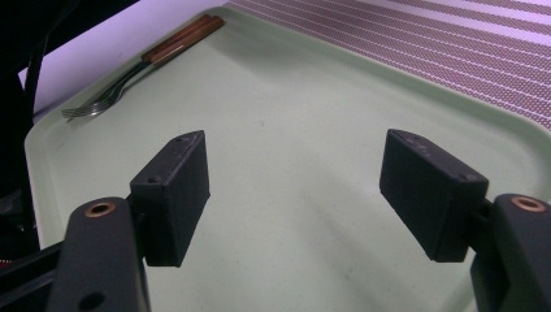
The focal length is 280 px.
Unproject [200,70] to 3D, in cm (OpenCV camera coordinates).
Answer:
(-7.8, -8.9, 29.5)

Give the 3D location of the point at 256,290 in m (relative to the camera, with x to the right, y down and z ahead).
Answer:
(-0.010, 0.072, 0.150)

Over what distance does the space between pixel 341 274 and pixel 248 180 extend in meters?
0.085

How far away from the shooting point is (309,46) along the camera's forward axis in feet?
0.847

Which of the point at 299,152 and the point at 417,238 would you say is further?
the point at 299,152

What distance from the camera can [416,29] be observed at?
245 mm

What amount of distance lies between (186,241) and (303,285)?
0.275 feet

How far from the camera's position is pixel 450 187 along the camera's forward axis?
2.80 inches

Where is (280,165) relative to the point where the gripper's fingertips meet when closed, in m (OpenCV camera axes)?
(-0.005, 0.000, 0.082)

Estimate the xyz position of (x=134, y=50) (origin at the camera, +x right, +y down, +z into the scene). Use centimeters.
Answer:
(-18.7, -14.1, 37.4)

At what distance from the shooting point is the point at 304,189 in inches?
7.03

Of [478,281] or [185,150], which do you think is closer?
[478,281]

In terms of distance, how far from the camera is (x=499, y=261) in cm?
6.2

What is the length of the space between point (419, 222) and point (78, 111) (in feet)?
1.137

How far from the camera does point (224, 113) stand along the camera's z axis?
24.3cm

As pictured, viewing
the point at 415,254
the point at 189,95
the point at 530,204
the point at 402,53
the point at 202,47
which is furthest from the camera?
the point at 202,47

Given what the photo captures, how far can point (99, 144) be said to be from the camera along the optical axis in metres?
0.266

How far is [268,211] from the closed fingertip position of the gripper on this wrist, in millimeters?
71

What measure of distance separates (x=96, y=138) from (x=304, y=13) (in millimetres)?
252

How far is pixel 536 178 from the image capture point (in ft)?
0.472

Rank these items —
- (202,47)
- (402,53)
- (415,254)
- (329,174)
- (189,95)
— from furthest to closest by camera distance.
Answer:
(202,47) → (189,95) → (402,53) → (329,174) → (415,254)

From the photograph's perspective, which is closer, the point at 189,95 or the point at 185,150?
the point at 185,150

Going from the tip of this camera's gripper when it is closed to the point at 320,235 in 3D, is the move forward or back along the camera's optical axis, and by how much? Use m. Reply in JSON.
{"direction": "forward", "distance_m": 0.045}

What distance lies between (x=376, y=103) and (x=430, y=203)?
13.8 cm

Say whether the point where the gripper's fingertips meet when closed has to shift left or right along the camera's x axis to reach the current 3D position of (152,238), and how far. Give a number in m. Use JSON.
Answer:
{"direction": "left", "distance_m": 0.042}

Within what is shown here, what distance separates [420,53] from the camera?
0.226m

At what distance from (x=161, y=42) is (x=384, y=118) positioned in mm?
276
